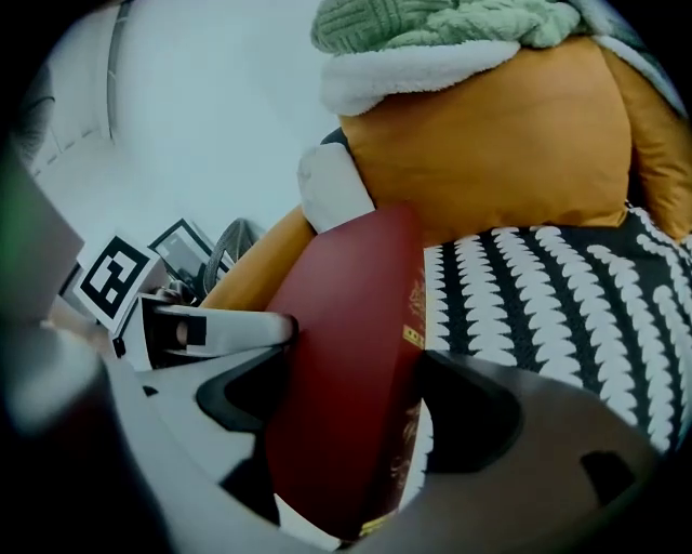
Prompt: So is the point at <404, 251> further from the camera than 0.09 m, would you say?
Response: Yes.

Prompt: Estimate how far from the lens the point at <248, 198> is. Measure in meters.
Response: Around 0.637 m.

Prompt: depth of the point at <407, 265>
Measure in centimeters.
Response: Around 10.8 cm.

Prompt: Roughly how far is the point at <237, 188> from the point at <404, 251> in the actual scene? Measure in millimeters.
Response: Around 836 mm.

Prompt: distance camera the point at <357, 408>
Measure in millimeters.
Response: Around 66 mm.

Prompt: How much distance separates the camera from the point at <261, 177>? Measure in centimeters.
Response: Around 55.2 cm.

